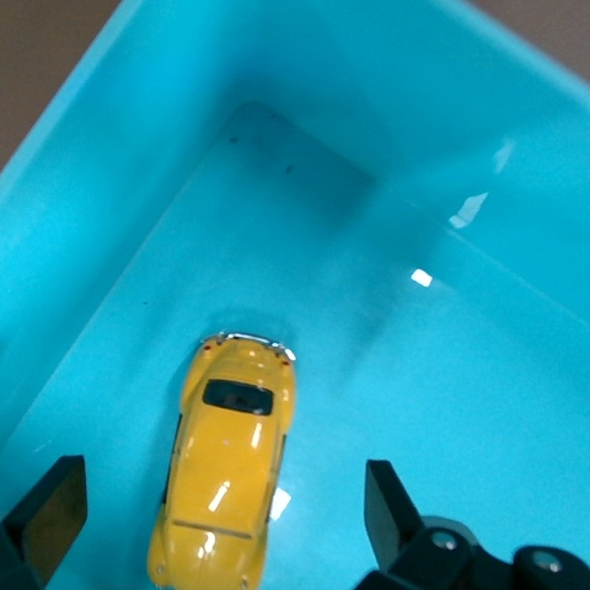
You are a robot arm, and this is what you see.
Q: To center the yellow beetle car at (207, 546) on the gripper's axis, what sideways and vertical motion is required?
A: Left: 0.9 cm, down: 3.5 cm
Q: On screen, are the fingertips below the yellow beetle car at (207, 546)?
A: No
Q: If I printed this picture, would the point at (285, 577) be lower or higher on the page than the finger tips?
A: Lower
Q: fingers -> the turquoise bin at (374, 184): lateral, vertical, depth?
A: Right: 6.2 cm, up: 10.4 cm, forward: 6.2 cm
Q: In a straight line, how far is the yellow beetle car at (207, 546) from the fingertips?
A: About 3.8 cm
